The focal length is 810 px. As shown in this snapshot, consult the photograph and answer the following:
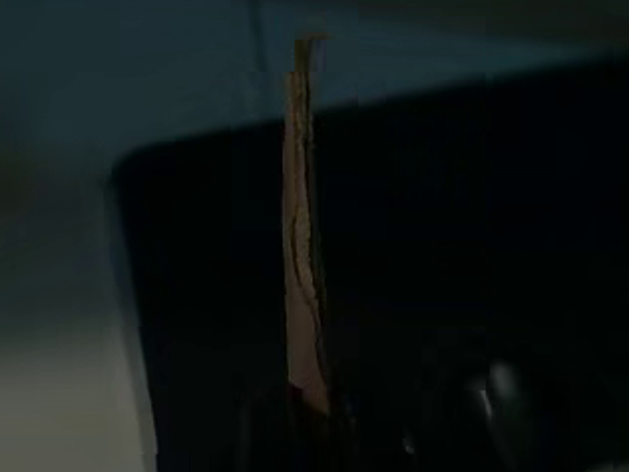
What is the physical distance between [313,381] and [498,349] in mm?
557

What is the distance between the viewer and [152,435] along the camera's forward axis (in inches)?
26.61

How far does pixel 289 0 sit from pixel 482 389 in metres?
0.352

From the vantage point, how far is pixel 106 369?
68.7 cm

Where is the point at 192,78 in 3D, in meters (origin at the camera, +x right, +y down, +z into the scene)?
(-0.105, -0.134, 0.693)

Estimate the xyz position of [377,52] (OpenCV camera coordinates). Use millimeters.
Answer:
(49, -147, 668)

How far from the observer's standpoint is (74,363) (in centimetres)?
69.3

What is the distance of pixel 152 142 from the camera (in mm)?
694

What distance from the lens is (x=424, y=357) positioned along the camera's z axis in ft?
2.099

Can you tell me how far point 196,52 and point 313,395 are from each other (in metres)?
0.632

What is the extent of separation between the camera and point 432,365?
0.639 m

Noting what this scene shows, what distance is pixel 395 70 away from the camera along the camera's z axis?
664mm

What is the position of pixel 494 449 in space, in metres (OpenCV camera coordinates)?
(0.139, 0.165, 0.627)

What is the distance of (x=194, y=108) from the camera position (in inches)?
27.19

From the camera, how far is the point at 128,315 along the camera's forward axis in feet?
2.253
